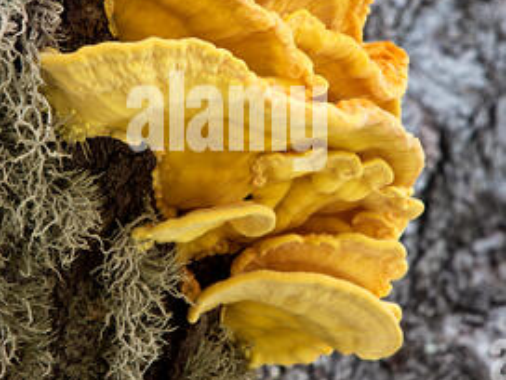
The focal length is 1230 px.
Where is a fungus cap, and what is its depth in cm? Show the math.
Location: (313, 306)
Endpoints: (199, 295), (400, 330)
Apparent size = sqrt((400 - 199)^2 + (330 - 295)^2) = 204 px
True size: about 13.3 cm
Depth = focal length * true size / apparent size = 1230 * 13.3 / 204 = 80.2 cm
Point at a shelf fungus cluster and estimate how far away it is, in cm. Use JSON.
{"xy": [283, 64], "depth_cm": 73.6}
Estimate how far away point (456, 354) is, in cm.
116.4
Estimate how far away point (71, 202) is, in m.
0.787
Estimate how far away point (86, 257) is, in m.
0.830
